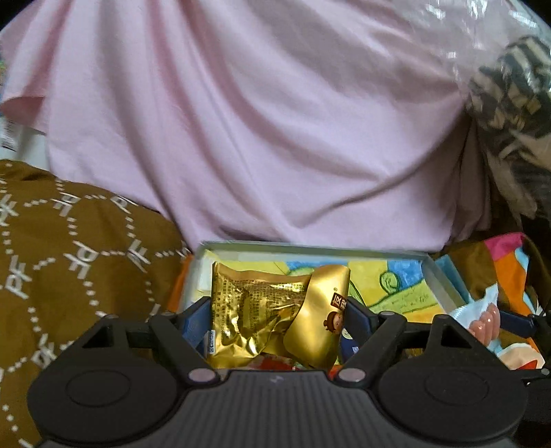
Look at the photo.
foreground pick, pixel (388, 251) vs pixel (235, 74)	pixel (235, 74)
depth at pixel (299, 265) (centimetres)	34.3
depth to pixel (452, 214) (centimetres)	41.5
